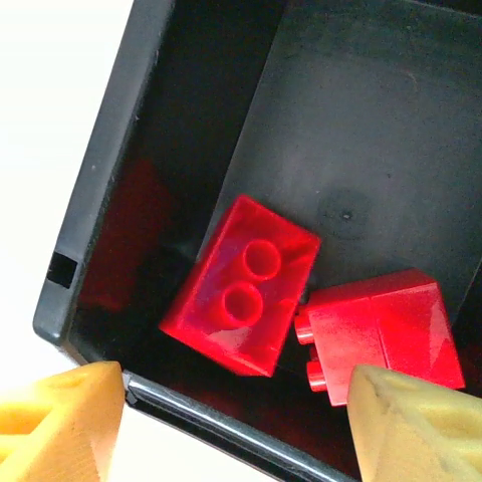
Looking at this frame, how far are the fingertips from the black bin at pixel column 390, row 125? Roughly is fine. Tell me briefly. About 104 mm.
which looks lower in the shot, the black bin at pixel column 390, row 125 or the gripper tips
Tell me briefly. In the shot, the gripper tips appear lower than the black bin at pixel column 390, row 125.
